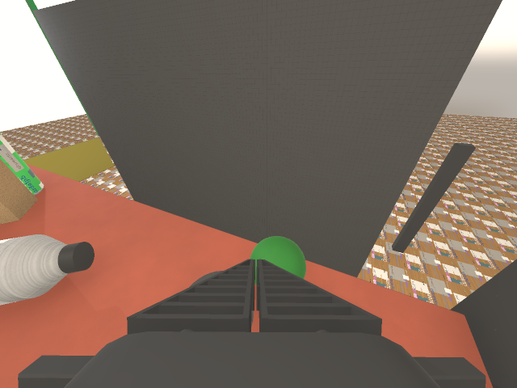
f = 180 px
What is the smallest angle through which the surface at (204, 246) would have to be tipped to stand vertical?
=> About 90 degrees
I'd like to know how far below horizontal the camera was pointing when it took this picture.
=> About 36 degrees
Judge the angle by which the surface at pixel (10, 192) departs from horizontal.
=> About 90 degrees
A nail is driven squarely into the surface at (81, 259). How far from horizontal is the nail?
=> About 0 degrees
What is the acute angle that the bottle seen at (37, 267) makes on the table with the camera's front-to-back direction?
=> About 78 degrees
